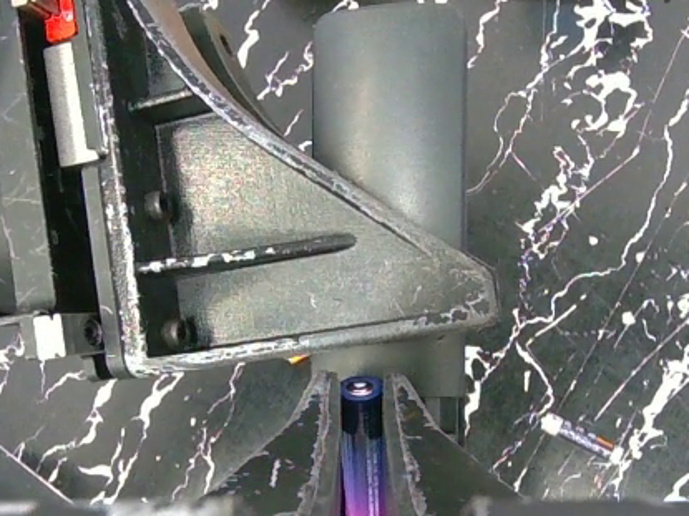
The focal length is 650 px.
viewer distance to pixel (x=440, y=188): 15.5 centimetres
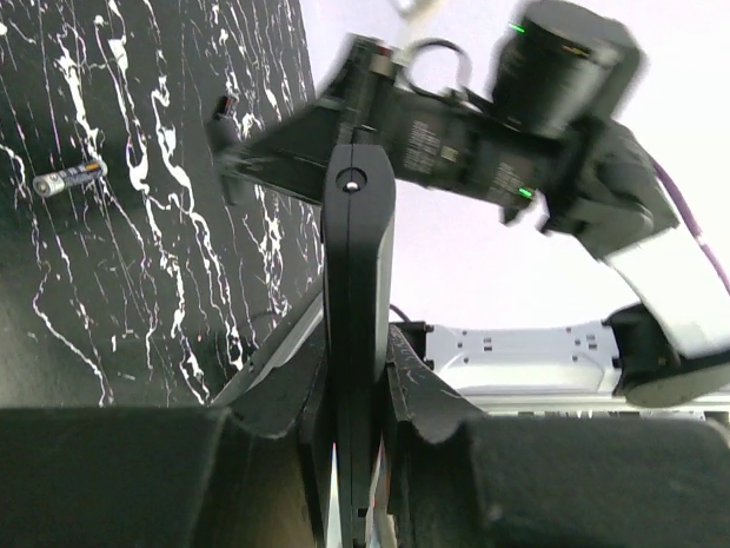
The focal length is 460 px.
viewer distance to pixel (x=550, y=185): 29.3 centimetres
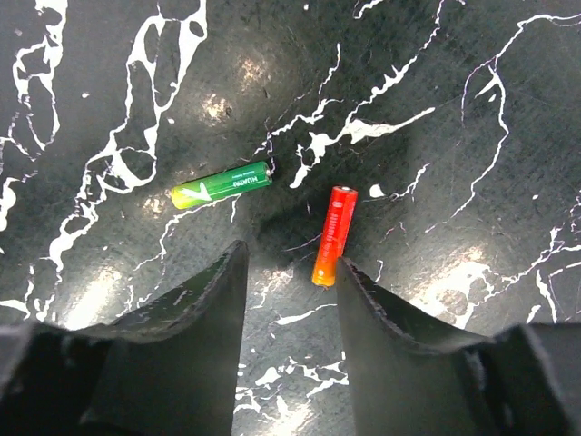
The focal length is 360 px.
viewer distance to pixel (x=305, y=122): 14.5 centimetres
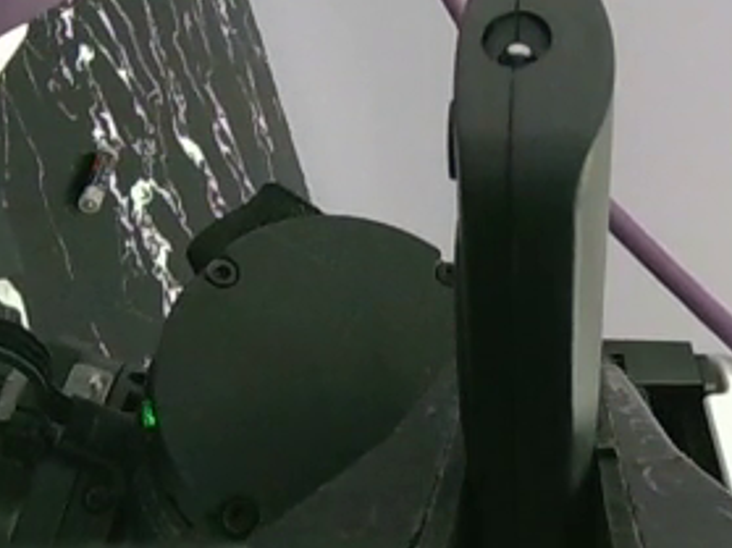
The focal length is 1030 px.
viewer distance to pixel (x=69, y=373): 21.8 centimetres
